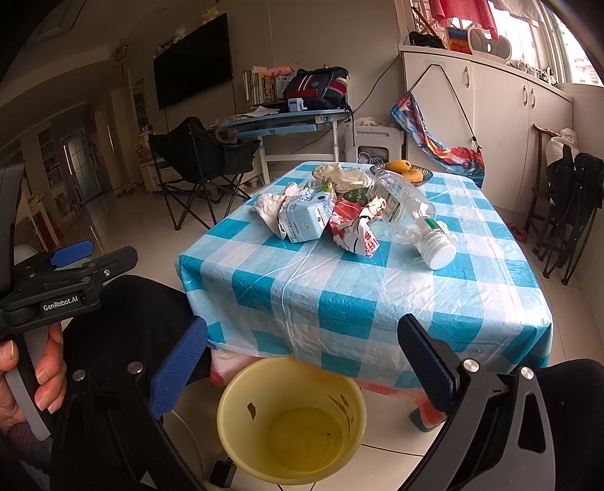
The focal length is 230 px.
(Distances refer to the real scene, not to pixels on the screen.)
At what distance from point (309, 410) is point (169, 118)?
2920 millimetres

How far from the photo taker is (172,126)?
2058 millimetres

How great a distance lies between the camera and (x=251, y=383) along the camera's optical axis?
0.340 meters

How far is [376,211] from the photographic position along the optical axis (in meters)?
0.247

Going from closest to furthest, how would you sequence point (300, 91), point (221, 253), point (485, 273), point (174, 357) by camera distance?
point (174, 357)
point (485, 273)
point (221, 253)
point (300, 91)

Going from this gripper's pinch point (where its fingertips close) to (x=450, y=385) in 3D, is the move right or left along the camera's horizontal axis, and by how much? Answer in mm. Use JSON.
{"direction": "right", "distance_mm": 48}

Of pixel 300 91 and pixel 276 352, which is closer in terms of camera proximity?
pixel 276 352

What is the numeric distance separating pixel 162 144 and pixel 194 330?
4.327ft

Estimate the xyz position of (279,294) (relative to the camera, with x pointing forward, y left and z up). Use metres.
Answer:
(0.238, 0.023, -0.042)

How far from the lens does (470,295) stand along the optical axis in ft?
0.619

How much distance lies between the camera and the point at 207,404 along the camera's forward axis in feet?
1.585

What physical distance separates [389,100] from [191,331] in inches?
64.13

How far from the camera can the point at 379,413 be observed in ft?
1.413

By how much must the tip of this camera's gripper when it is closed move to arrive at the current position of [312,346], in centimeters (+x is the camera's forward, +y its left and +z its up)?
(14.3, -1.1, -7.8)

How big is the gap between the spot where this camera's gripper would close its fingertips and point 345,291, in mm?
100

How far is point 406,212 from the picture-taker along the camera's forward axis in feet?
0.846

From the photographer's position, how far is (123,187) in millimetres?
3030

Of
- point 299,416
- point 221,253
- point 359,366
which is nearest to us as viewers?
point 359,366

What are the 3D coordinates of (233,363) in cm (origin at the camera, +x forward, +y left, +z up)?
(36.0, 12.0, -19.0)

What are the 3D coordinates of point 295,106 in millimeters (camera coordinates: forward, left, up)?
(1030, 36, 762)

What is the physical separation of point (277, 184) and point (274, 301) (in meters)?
0.345

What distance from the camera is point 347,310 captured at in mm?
213

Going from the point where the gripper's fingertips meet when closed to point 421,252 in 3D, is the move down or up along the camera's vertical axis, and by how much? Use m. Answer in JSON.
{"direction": "up", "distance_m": 0.038}

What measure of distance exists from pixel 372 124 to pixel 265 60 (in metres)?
1.021

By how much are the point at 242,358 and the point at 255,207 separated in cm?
25.8

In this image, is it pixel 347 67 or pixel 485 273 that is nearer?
pixel 485 273

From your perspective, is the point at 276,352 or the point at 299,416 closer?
the point at 276,352
